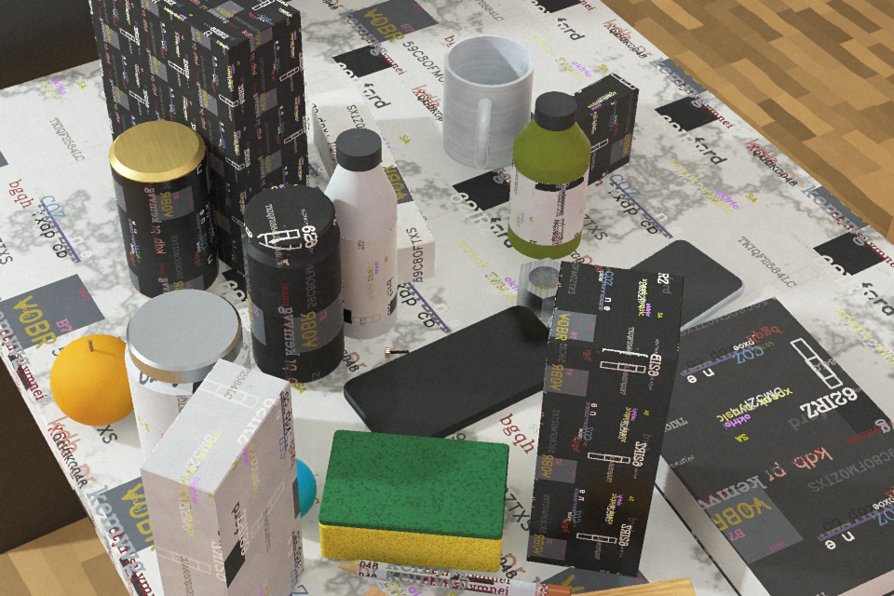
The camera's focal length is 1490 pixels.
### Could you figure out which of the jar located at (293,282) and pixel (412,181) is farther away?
pixel (412,181)

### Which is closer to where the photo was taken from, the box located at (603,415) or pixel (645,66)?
box located at (603,415)

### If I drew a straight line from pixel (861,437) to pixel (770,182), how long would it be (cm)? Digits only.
29.9

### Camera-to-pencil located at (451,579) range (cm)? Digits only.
91.4

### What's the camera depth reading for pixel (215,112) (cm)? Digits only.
101.7

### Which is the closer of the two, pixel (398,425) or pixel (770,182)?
pixel (398,425)

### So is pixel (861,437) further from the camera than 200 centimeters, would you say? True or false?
False

